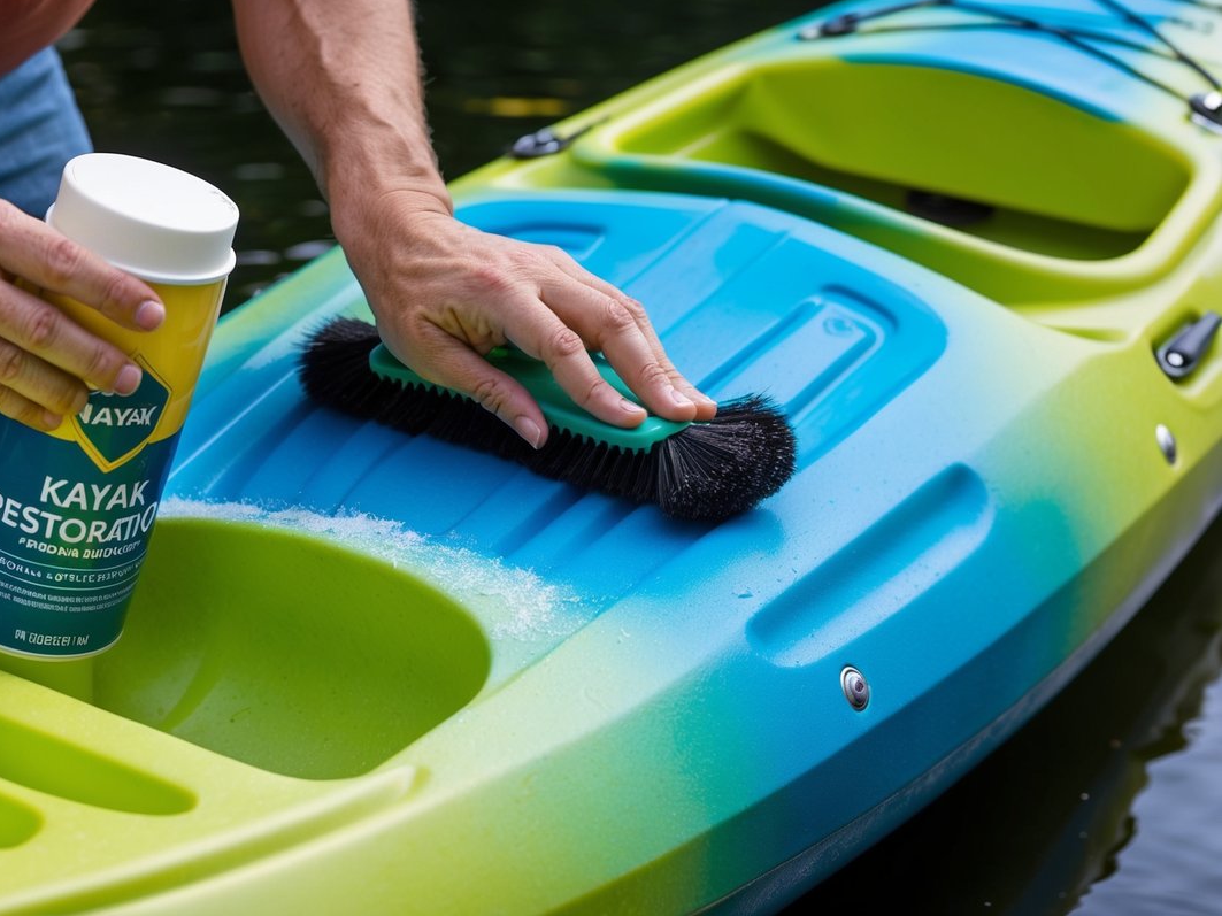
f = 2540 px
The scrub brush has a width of 0.07 m.
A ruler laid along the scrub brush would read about 0.26 m.
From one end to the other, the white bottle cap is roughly 0.08 m.
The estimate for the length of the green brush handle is 0.17 m.
